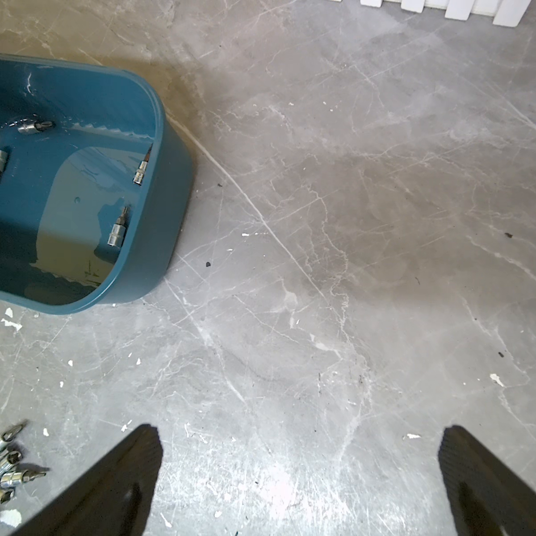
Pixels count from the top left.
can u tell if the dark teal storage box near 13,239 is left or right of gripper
Left, as far as I can tell.
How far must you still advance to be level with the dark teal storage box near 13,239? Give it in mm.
Approx. 205 millimetres.
